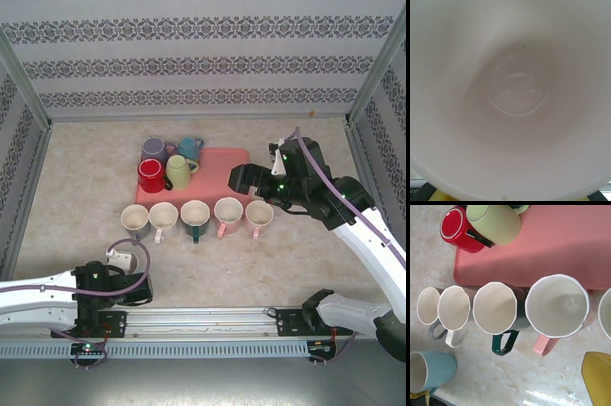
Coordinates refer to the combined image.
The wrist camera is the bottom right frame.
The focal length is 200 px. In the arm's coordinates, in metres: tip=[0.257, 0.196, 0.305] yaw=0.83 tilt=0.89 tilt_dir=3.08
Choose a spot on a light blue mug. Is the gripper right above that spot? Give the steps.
Light blue mug: at (433, 368)
Where the gripper would land: (592, 336)
Offset right in the picture ~ -0.286 m
Offset up in the picture ~ -0.068 m
Picture right, in the arm's axes = (cos(yaw), sin(yaw)) = (cos(0.83), sin(0.83)) = (0.675, 0.738)
Picture up, in the arm's axes = (-sin(yaw), cos(yaw)) = (-0.738, 0.675)
Move = offset right * picture right + offset up * picture up = -0.286 * (0.675, 0.738) + (-0.068) * (-0.738, 0.675) = (-0.143, -0.257) m
New position = tip + move = (0.257, 0.196) + (-0.143, -0.257) = (0.114, -0.061) m
Distance to move = sqrt((-0.143)**2 + (-0.257)**2) = 0.294 m
Lined up (within 0.02 m)? 0.294 >= 0.02, so no
